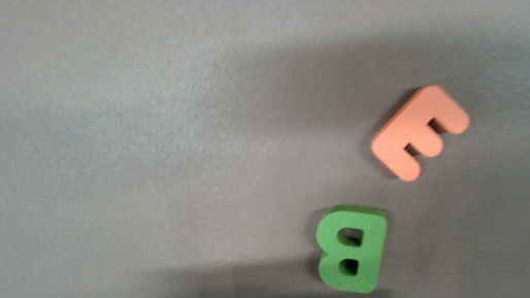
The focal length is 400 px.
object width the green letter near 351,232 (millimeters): 24
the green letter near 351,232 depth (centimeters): 16
